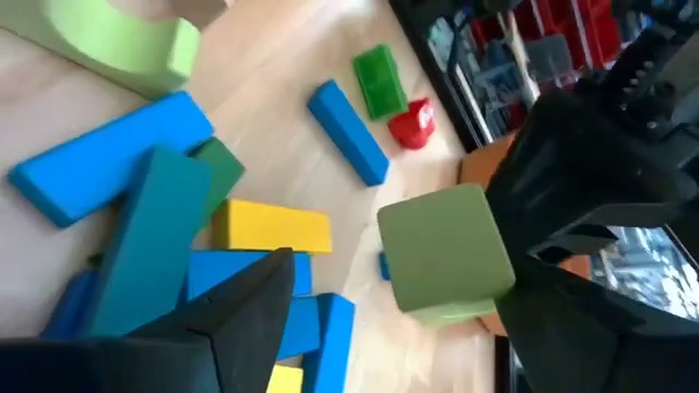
<question>What's the 3D distance the block near 448,257 to the spot at pixel 19,104? Reply in plain English.</question>
<answer>About 15.7 cm apart.</answer>
<question>Say how far the spot at pixel 563,189 is from the spot at pixel 387,162. Reply in plain English.</question>
<answer>Approximately 18.3 cm.</answer>
<question>Taking depth into account, what's the distance between the spot at pixel 596,102 and the spot at pixel 271,246? Reply in plain English.</question>
<answer>Somewhere around 15.8 cm.</answer>
<question>depth of the block near 448,257
Reply in plain English.</question>
<answer>Somewhere near 8.8 cm.</answer>
